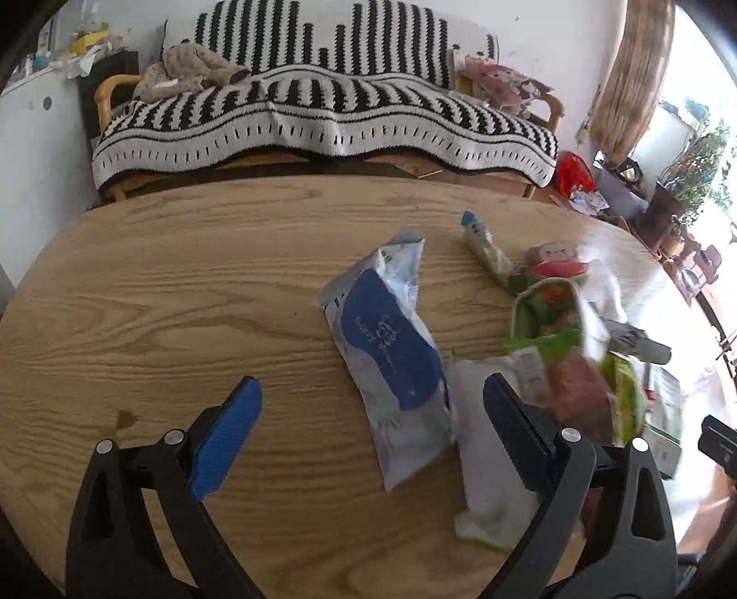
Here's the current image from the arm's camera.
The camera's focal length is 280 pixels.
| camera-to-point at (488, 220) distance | 307 mm |
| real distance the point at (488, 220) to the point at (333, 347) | 244 mm |
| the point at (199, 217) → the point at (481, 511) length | 328 mm |
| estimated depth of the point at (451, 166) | 802 mm |
